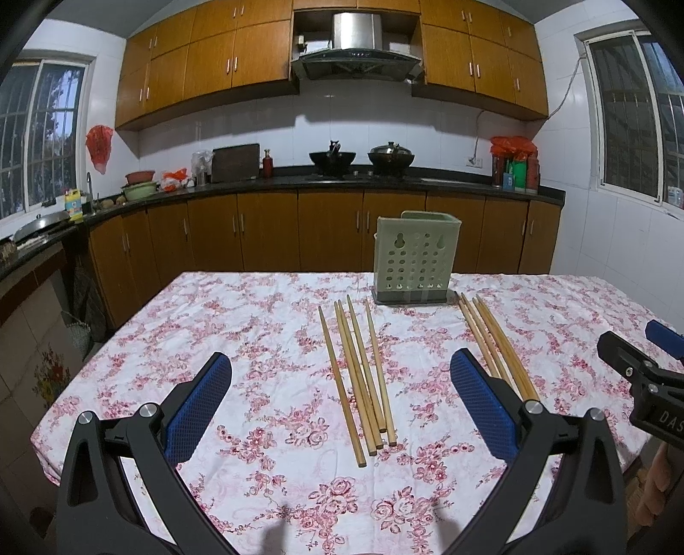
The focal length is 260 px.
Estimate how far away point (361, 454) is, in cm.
18.4
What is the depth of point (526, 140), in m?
1.593
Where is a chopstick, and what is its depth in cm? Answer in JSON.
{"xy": [338, 311], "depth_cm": 40.2}
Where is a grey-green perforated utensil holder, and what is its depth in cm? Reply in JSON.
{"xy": [417, 243], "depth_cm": 38.5}
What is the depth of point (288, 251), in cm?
157.3
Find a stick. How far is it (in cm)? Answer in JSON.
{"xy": [374, 340], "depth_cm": 33.0}
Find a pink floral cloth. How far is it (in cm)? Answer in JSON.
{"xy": [272, 465], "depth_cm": 17.1}
